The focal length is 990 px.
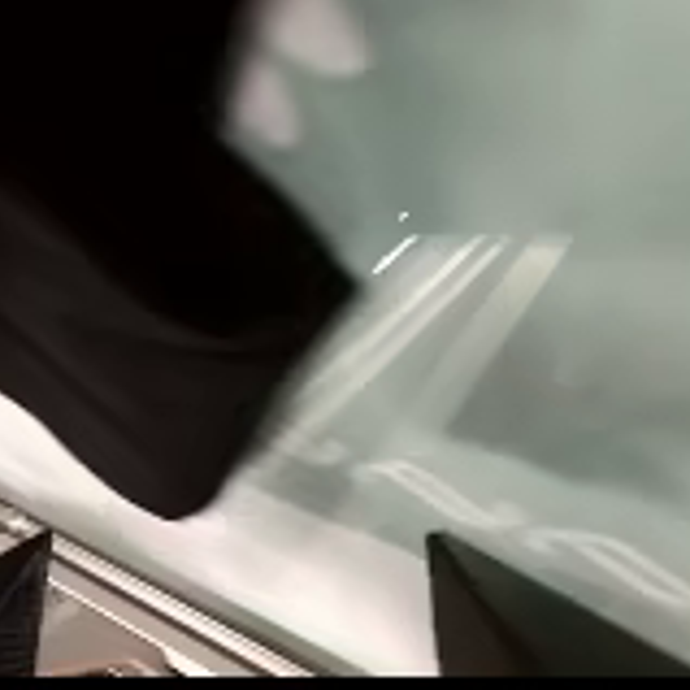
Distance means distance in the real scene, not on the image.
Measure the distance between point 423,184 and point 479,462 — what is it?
0.187 ft

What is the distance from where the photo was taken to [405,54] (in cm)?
14.4

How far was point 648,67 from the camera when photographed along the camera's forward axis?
4.97 inches

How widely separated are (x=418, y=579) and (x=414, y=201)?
97 mm

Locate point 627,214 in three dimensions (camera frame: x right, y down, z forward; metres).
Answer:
(0.038, -0.018, 0.140)

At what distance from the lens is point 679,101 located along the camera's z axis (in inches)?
4.98

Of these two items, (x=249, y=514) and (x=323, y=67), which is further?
(x=249, y=514)

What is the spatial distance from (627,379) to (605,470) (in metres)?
0.021

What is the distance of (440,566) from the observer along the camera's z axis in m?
0.188

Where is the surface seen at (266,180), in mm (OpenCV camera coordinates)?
(-14, -29, 175)

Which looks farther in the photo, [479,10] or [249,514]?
[249,514]

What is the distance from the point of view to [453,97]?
0.144m

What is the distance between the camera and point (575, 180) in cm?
14.1

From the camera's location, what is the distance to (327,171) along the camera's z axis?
0.165m

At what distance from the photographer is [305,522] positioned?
23.6cm

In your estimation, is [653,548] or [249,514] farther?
[249,514]

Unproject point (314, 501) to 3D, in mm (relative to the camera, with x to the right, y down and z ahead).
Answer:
(-7, 36, 228)

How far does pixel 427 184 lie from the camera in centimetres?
15.5

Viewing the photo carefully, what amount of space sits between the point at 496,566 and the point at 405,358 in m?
0.040
